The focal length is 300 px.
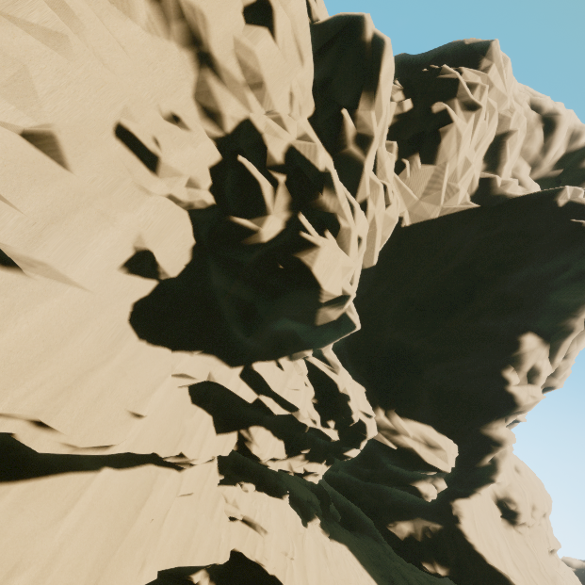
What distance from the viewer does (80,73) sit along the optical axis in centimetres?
571

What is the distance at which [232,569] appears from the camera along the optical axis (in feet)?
45.5

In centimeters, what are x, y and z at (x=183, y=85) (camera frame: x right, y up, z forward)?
(-281, 534, 780)

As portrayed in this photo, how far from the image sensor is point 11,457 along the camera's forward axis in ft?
23.3

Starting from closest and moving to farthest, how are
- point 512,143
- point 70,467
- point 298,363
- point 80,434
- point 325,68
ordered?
1. point 80,434
2. point 70,467
3. point 325,68
4. point 298,363
5. point 512,143

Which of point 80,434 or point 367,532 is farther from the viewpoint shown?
point 367,532

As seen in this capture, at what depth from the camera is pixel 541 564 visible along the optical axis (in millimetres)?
23615

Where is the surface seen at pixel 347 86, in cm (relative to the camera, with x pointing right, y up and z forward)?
(211, 796, 1164)

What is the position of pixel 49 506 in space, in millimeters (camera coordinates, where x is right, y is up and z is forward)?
(-5815, -5120, 7253)

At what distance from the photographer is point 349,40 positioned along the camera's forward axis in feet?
35.0

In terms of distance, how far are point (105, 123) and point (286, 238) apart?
550 cm

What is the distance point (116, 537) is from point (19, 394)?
15.9 feet

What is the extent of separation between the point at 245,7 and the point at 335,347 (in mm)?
16334

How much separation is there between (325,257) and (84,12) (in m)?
7.20

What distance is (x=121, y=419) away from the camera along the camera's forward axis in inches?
301

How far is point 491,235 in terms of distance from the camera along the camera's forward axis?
20414mm

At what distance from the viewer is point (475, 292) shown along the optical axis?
21349 mm

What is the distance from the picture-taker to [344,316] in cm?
1226

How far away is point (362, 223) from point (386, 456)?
18.5 m

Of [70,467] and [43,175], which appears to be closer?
[43,175]

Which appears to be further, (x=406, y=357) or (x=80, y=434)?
(x=406, y=357)

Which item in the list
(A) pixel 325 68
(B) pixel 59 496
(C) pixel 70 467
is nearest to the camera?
(B) pixel 59 496

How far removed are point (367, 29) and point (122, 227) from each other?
34.7 ft
